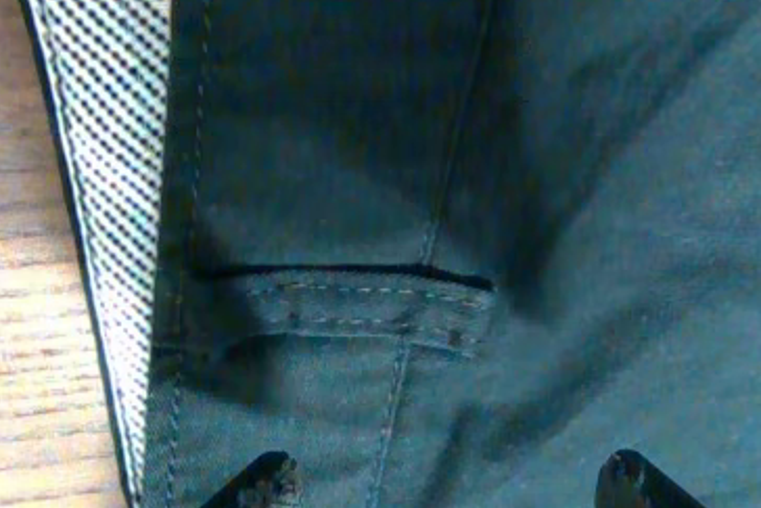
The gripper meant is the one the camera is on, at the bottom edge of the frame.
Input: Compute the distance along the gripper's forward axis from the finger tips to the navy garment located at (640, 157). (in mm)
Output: 45
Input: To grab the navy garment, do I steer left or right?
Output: right
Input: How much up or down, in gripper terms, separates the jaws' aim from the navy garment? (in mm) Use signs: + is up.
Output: +33
